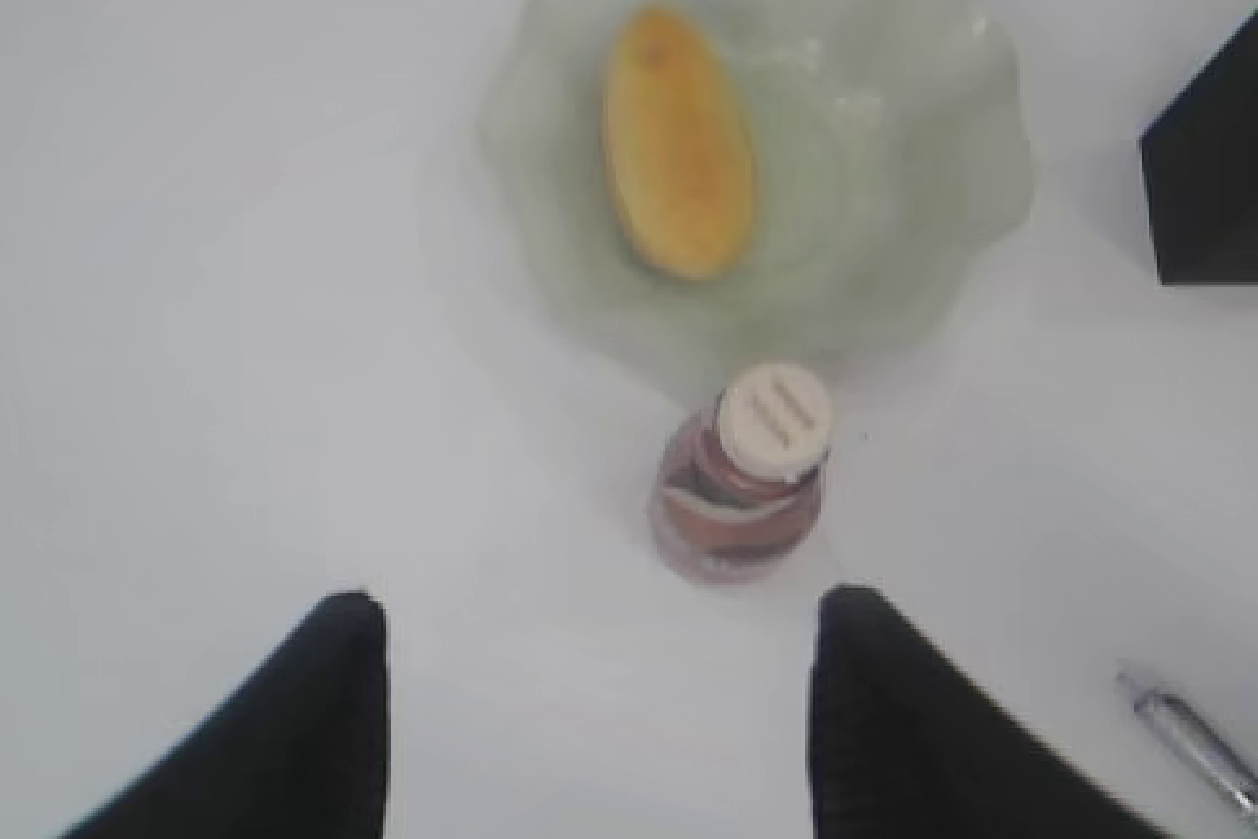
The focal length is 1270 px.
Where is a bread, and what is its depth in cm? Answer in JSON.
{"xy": [674, 135], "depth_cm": 49.3}
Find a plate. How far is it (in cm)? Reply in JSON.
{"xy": [865, 63], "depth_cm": 55.8}
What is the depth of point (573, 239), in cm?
51.0
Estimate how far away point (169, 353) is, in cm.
53.4
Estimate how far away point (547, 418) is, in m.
0.52
